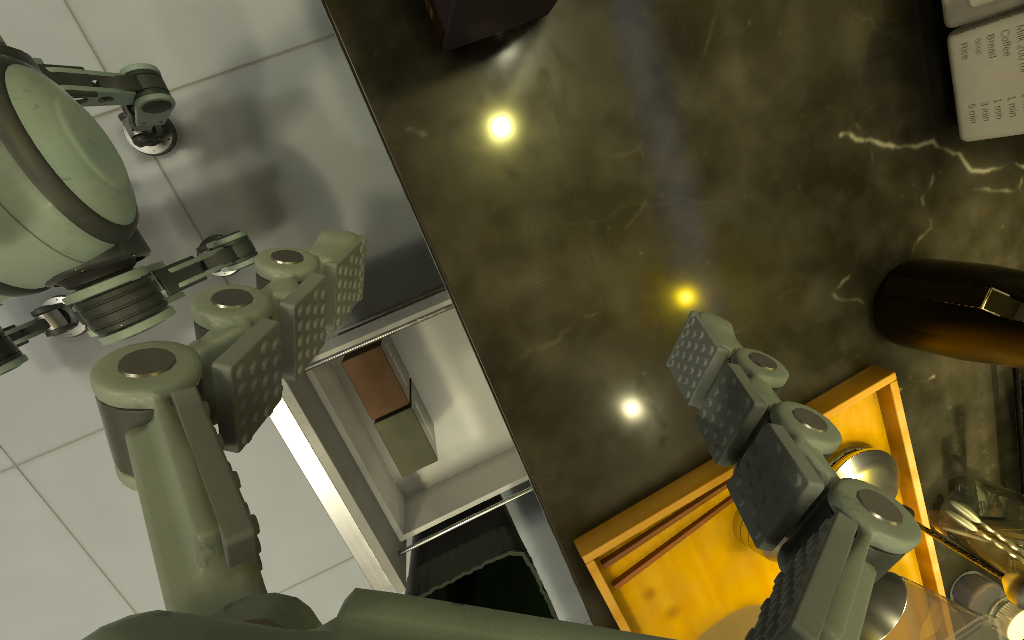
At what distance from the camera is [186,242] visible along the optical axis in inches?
40.75

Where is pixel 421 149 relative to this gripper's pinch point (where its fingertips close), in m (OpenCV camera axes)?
(-0.063, -0.107, 0.149)

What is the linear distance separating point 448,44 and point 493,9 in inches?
1.52

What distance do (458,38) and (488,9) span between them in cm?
3.2

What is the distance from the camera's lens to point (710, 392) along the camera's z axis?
0.431ft

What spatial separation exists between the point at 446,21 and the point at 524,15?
0.194 feet

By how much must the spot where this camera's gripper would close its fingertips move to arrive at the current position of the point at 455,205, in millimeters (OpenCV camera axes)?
(-42, -74, 160)

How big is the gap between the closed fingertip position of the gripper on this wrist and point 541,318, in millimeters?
191

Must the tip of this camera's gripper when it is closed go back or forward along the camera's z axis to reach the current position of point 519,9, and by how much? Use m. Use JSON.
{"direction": "forward", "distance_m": 0.114}

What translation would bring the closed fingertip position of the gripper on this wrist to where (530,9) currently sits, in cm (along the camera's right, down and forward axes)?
(0.7, -18.0, 12.2)

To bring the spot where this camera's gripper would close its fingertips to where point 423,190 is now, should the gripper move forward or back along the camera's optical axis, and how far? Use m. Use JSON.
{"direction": "forward", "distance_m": 0.154}

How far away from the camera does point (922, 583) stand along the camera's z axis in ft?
1.60

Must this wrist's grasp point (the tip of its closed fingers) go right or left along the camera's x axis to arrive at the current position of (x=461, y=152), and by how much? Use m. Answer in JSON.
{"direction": "left", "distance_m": 0.038}

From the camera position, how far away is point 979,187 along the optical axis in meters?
0.40

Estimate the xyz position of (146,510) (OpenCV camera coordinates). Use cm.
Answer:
(-5.1, 2.6, 6.4)

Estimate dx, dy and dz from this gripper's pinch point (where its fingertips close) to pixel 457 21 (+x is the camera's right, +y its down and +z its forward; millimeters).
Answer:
(-33, -156, 95)

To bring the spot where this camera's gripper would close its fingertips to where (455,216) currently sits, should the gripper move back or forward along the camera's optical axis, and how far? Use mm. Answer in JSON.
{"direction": "forward", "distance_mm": 162}

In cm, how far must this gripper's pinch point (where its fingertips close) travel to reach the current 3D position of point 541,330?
19.4

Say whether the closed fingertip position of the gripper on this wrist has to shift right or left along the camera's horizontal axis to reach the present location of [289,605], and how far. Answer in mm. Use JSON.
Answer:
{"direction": "left", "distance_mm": 29}

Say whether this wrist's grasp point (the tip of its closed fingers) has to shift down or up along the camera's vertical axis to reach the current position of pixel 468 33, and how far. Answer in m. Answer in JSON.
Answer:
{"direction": "up", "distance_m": 0.165}
